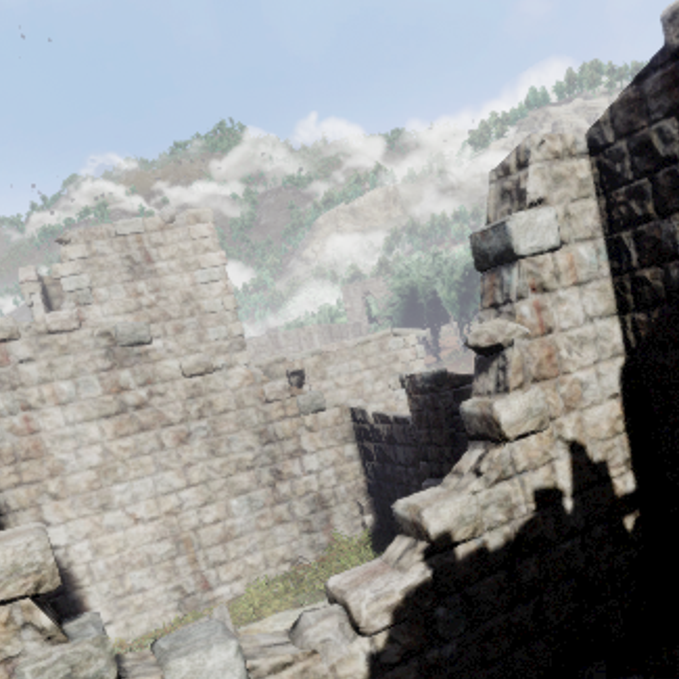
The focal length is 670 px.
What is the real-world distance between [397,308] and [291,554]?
50.0 metres

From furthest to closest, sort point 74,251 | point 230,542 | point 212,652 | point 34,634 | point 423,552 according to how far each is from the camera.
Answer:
point 74,251
point 230,542
point 423,552
point 212,652
point 34,634

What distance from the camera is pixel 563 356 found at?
7723 mm

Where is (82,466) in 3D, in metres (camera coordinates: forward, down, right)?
(14.15, 2.74, -5.33)

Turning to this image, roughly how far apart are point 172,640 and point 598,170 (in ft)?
23.0

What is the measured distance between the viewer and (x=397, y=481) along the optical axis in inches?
582

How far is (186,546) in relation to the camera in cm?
1465

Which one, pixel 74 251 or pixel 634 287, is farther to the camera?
pixel 74 251

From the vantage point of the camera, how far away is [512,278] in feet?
25.3

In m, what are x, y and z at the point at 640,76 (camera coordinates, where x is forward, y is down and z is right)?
(7.43, -2.72, 3.22)

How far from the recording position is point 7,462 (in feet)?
44.9

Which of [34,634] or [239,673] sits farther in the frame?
[239,673]

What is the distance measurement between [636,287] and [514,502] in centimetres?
293

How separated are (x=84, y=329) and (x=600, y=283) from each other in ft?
35.1

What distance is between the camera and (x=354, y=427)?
16.5 m

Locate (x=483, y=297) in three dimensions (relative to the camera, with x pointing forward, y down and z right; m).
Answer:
(8.17, -0.46, 1.77)

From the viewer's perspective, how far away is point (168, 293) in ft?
66.0

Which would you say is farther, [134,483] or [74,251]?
[74,251]

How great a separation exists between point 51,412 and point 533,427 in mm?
10533

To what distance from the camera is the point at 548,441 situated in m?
7.49

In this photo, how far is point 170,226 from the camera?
800 inches

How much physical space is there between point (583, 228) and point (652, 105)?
4.65 feet

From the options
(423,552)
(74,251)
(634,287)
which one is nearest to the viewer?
(423,552)
